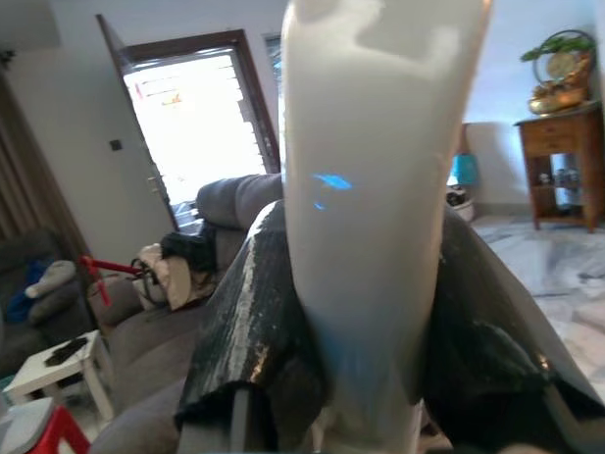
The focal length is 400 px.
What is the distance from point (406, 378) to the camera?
6.5cm

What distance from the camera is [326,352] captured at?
0.063 meters

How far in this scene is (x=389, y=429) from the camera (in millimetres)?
71

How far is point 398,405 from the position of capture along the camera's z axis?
68 mm

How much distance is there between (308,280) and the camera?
0.057 meters

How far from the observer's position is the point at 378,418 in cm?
6.9

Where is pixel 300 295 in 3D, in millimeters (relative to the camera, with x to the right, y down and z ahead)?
(0, 10, 60)

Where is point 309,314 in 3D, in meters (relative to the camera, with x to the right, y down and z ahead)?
(0.001, 0.013, 0.060)

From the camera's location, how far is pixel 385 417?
0.069m

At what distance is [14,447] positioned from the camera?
3.386ft

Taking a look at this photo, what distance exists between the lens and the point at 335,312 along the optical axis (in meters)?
0.058
